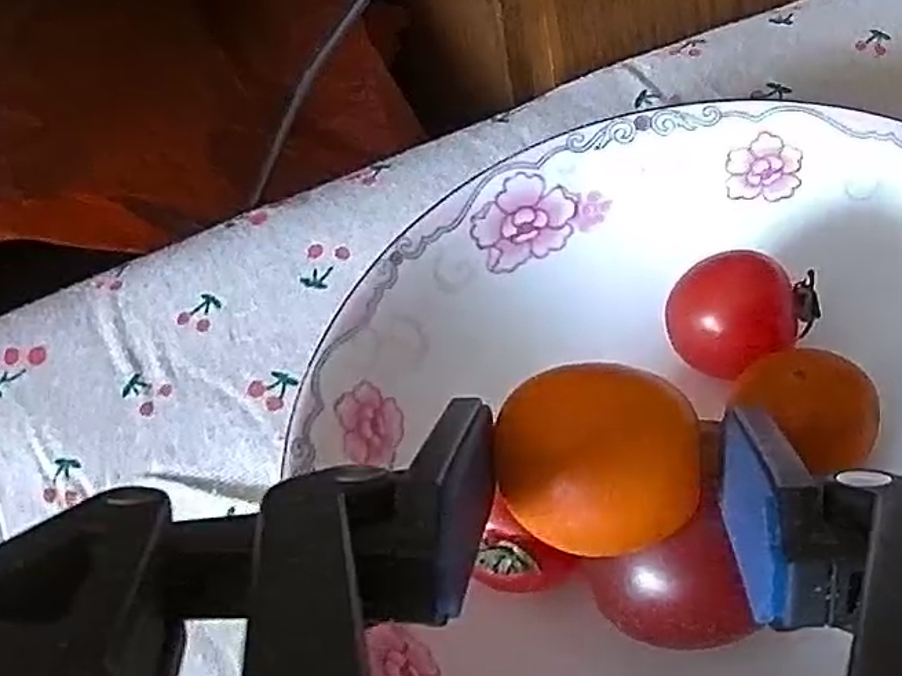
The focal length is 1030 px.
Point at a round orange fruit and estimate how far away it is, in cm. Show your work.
Pixel: (596, 459)
Edges: (599, 365), (599, 558)
Apparent size = 558 - 365 = 193 px
Actual size ≈ 3.0 cm
Depth = focal length · actual size / apparent size = 1030 · 3.0 / 193 = 16.0 cm
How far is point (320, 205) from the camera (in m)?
0.270
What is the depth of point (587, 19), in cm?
29.7
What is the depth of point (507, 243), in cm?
24.4
